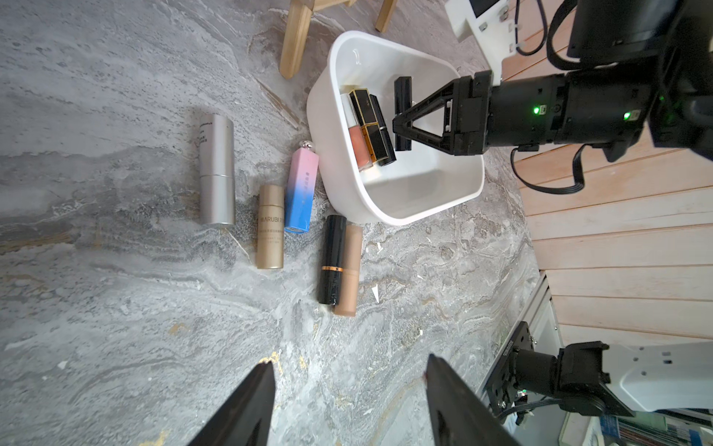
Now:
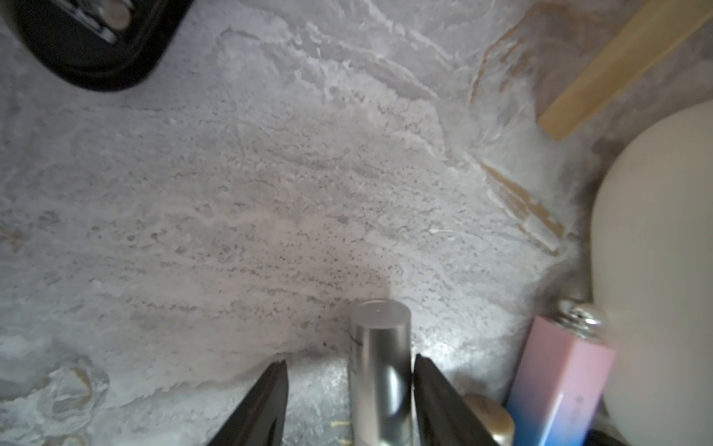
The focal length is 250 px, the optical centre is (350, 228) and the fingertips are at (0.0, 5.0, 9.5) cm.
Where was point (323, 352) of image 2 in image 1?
[173, 151]
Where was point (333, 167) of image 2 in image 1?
[177, 55]
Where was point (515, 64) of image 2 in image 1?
[266, 46]
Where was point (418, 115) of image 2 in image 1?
[223, 49]
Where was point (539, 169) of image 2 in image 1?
[283, 91]
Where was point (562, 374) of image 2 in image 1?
[298, 163]
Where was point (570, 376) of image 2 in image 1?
[301, 163]
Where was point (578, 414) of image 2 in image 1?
[308, 180]
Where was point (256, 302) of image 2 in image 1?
[123, 111]
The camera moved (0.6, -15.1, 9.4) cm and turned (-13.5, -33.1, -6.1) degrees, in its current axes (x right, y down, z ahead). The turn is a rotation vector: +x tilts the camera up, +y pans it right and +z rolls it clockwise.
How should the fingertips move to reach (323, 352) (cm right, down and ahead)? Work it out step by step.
Same point in image 1: (173, 151)
Lens distortion: small
With the camera's turn undone = (173, 151) rotated by (13.5, 33.1, 6.1) degrees = (344, 91)
Shift in y = 91 - 352 = -261 px
Pixels from centre = 91 - 228 = -137 px
Depth = (focal length * move down - pixels from centre * move ahead) / shift = (250 * (-15.1) - (-137) * 9.4) / (-261) = (-3775 - (-1287.8)) / (-261) = -2487.2 / (-261) = 9.5 cm
Right of the camera ~ -1.0 cm
Down from the camera ~ 4.4 cm
Offset = (right, down, depth) - fingertips = (-1.0, 4.4, 9.5) - (0.0, 5.0, 9.5) = (-1.0, -0.6, 0.0) cm
Between the fingers? yes
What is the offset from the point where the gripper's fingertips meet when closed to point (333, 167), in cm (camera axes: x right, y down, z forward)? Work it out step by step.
Same point in image 1: (177, 55)
Lens distortion: small, but non-square pixels can throw off triangulation
Depth ~ 9.3 cm
Right of the camera ~ -0.6 cm
Down from the camera ~ -2.1 cm
Offset = (right, down, depth) - fingertips = (-0.6, -2.1, 9.3) - (0.0, 5.0, 9.5) = (-0.6, -7.1, -0.2) cm
Between the fingers? no
